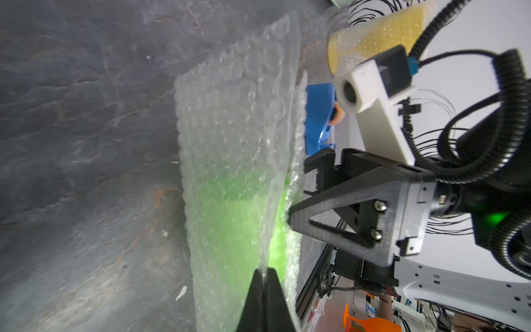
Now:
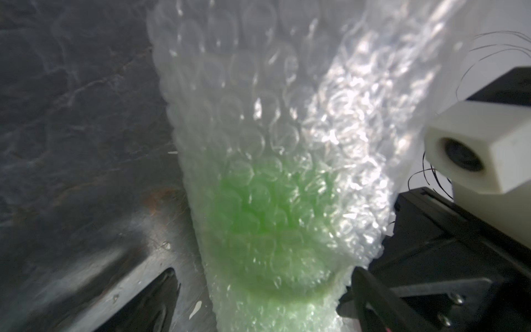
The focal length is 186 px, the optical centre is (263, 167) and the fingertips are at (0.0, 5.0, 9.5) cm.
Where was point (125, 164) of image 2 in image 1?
[143, 167]
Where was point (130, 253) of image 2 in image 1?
[138, 234]
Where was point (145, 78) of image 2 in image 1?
[162, 111]
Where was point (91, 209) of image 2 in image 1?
[117, 196]
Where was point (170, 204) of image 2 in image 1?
[170, 200]
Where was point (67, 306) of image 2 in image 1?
[92, 268]
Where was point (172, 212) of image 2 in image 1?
[171, 207]
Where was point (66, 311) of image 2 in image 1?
[91, 271]
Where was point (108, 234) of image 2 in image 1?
[126, 217]
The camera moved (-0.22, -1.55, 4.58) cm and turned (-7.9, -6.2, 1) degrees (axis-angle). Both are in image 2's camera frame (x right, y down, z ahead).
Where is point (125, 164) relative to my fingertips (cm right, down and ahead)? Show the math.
In image 1: (143, 167)
Lens distortion: small
Corrected for the turn = (143, 167) rotated by (7.9, 6.2, -1) degrees = (169, 144)
Parallax in x = 169 - 125 = 44 px
Pixels from centre = 169 - 263 = -94 px
Depth = (focal length * move right - pixels from centre * move ahead) / parallax = (186 * (-0.22) - (-94) * 4.58) / 44 = (-40.92 - (-430.52)) / 44 = 389.6 / 44 = 8.9 cm
Right of the camera = (x - centre x) * depth / focal length = (125 - 263) * 8.9 / 186 = -6.6 cm
Down from the camera = (y - centre y) * depth / focal length = (164 - 167) * 8.9 / 186 = -0.1 cm
Offset = (right, down, depth) - fingertips = (-6.6, -0.1, 8.9) - (0.0, 5.0, 9.5) = (-6.6, -5.1, -0.6) cm
Between the fingers? no
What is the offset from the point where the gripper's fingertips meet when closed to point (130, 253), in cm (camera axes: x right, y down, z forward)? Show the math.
In image 1: (138, 234)
Lens distortion: small
Corrected for the turn = (138, 234) rotated by (7.9, 6.2, -1) degrees = (170, 205)
Parallax in y = 205 - 253 = -48 px
Pixels from centre = 205 - 167 = 38 px
Depth = (focal length * move down - pixels from centre * move ahead) / parallax = (186 * (-1.55) - 38 * 4.58) / (-48) = (-288.3 - 174.04) / (-48) = -462.34 / (-48) = 9.6 cm
Right of the camera: about -6.9 cm
Down from the camera: about 4.2 cm
Offset = (right, down, depth) - fingertips = (-6.9, 4.2, 9.6) - (0.0, 5.0, 9.5) = (-6.9, -0.8, 0.1) cm
Between the fingers? no
